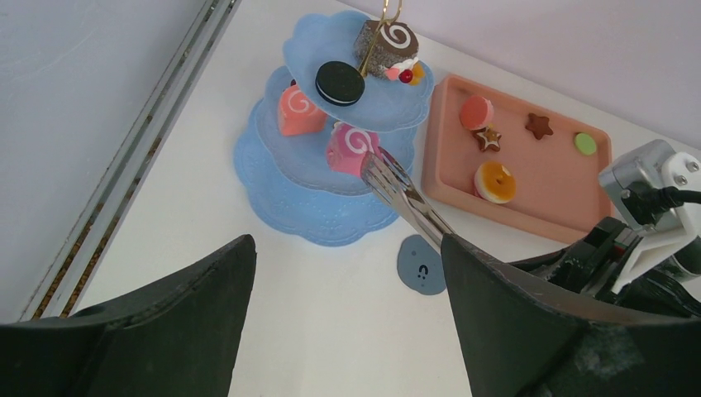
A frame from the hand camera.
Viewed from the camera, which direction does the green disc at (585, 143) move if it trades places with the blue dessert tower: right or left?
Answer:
Left
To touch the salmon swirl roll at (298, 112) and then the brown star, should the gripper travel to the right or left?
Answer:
Right
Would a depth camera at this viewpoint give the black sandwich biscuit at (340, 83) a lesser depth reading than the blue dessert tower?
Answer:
Yes
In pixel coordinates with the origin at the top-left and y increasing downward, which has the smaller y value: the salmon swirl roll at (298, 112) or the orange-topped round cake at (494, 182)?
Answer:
The salmon swirl roll
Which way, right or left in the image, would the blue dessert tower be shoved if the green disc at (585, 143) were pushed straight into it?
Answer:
Left
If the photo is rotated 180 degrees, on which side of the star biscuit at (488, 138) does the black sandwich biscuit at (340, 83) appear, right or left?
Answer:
Right
